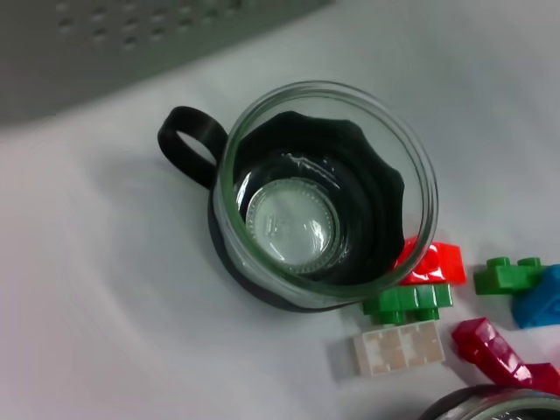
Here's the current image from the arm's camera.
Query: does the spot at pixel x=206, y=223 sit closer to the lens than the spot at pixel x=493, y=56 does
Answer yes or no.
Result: yes
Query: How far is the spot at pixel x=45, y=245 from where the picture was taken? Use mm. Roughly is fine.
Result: 189 mm
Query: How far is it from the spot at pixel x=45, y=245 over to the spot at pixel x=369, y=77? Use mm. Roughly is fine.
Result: 155 mm
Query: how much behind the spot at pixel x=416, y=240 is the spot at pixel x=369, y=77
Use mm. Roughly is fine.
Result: 60 mm
